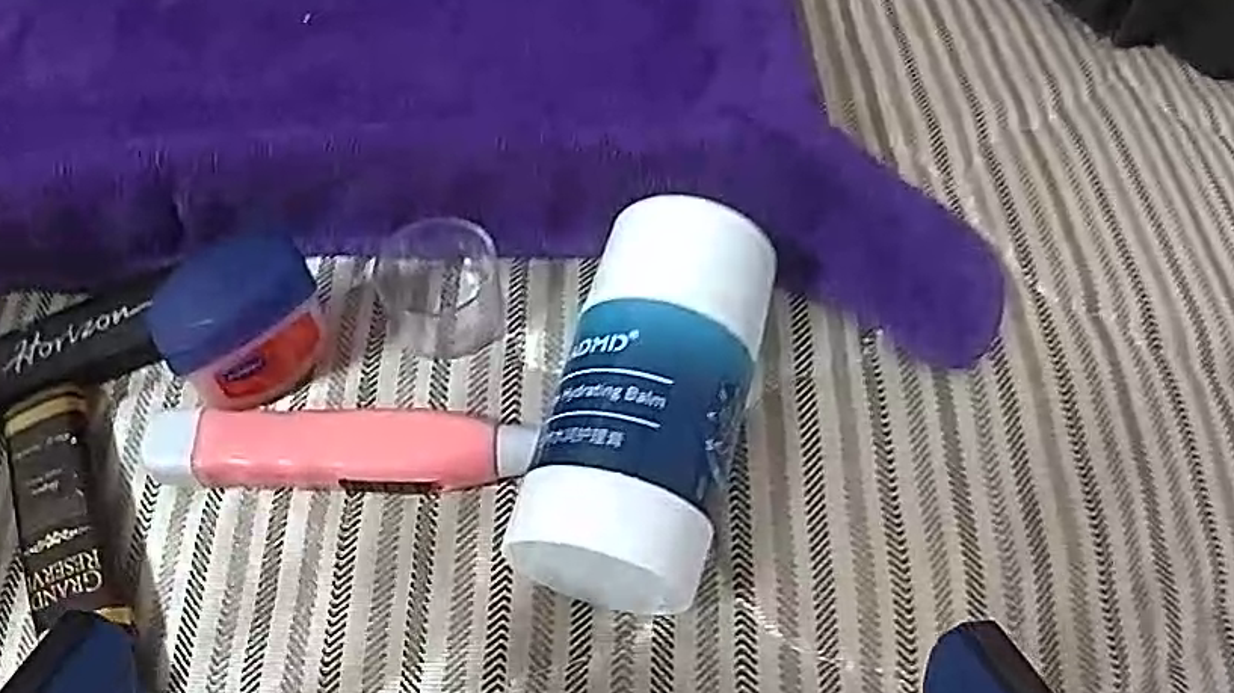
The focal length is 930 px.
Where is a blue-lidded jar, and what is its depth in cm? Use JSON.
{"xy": [237, 325], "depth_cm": 17.6}
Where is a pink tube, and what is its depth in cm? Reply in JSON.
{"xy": [348, 452], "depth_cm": 18.4}
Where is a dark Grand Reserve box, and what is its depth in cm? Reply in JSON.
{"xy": [65, 517], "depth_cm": 17.8}
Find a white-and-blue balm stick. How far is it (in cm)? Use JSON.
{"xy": [647, 394], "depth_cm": 15.9}
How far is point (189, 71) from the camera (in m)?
0.261
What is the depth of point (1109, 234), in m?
0.212
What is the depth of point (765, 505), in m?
0.181
